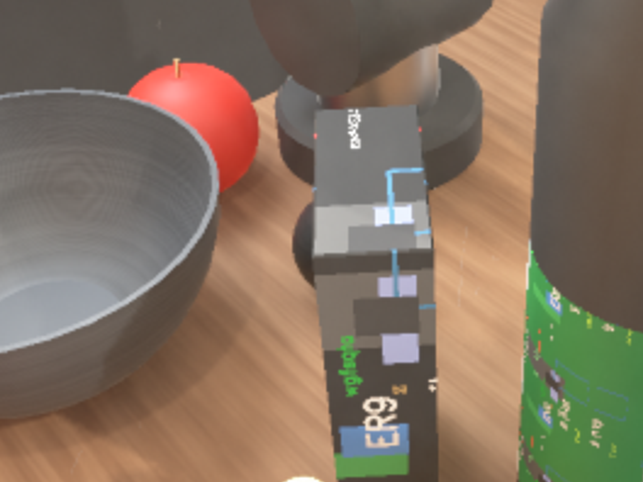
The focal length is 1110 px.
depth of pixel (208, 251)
It's about 494 mm away.
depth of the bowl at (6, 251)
It's about 594 mm away.
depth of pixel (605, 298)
It's about 316 mm away.
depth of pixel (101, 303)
It's about 573 mm away.
